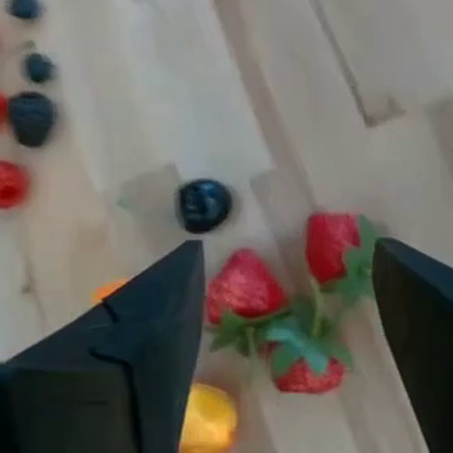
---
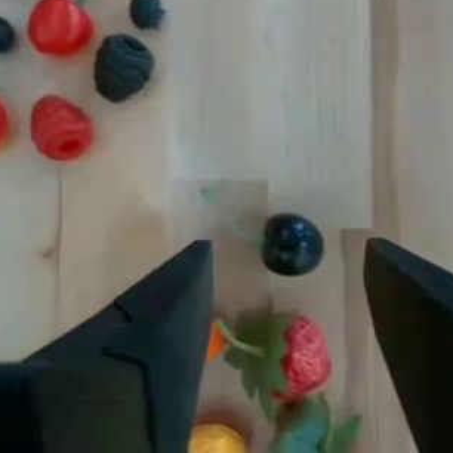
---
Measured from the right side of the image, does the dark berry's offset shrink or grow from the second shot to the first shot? grow
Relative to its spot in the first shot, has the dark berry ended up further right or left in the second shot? right
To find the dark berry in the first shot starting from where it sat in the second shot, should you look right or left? left
